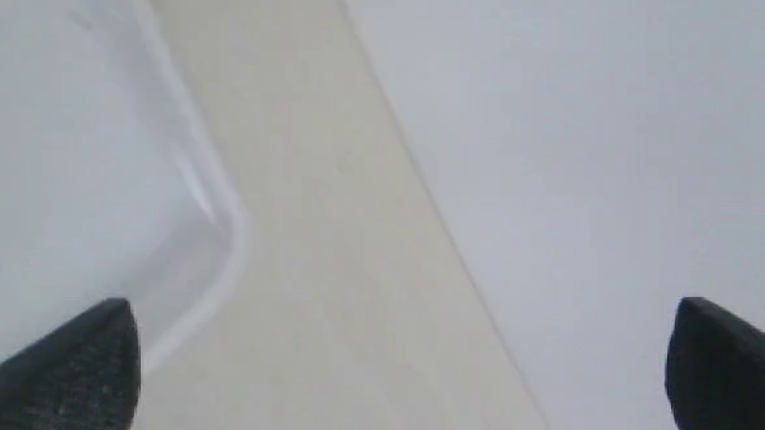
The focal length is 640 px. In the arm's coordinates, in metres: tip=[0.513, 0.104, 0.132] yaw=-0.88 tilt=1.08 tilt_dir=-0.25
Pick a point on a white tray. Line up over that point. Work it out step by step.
White tray: at (120, 206)
Going straight down, the gripper lands at: (3, 315)
Gap right in the image: about 0.034 m
Gap up in the image: about 0.037 m
Image right, in the arm's axes = (cos(yaw), sin(yaw)) = (cos(-0.88), sin(-0.88)) = (0.637, -0.771)
Image up, in the arm's axes = (-sin(yaw), cos(yaw)) = (0.771, 0.637)
Move = gap right * image right + gap up * image up = 0.034 * (0.637, -0.771) + 0.037 * (0.771, 0.637) = (0.050, -0.003) m
Goal = tip + move = (0.513, 0.104) + (0.050, -0.003) = (0.563, 0.101) m
Length of the move = sqrt(0.050^2 + (-0.003)^2) = 0.050 m
Lined up to begin with (within 0.02 m)? 0.050 >= 0.02, so no
